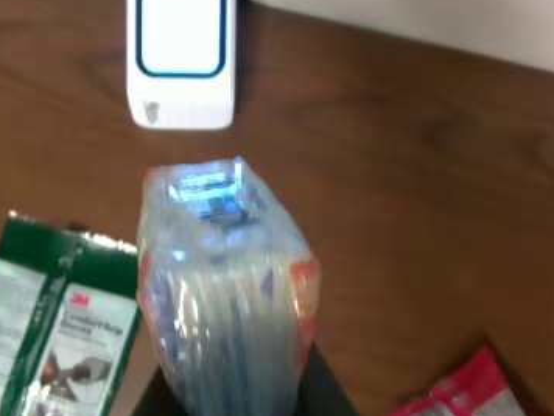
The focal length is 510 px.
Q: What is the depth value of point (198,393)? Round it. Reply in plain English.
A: Point (198,393) is at a depth of 7 centimetres.
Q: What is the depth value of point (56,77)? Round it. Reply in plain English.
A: Point (56,77) is at a depth of 46 centimetres.
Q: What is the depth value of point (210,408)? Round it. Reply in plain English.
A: Point (210,408) is at a depth of 7 centimetres.
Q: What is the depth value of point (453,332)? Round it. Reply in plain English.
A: Point (453,332) is at a depth of 45 centimetres.
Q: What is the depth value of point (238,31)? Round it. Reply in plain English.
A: Point (238,31) is at a depth of 49 centimetres.
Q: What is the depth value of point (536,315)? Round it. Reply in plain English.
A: Point (536,315) is at a depth of 47 centimetres.
